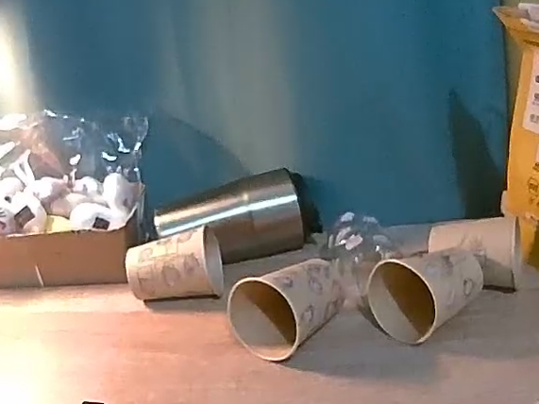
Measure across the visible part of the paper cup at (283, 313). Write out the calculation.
Physical size: about 9.8 cm
Opposite edges: (231, 328), (344, 296)
Apparent size = sqrt((344 - 231)^2 + (328 - 296)^2) = 117 px
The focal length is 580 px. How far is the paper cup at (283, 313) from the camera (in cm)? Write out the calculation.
Depth = focal length * physical size / apparent size = 580 * 9.8 / 117 = 48.6 cm
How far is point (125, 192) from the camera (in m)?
0.626
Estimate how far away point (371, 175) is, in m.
0.676
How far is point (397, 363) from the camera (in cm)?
45.3
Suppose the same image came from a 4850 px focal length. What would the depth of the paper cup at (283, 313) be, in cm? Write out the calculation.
Depth = focal length * physical size / apparent size = 4850 * 9.8 / 117 = 406.2 cm
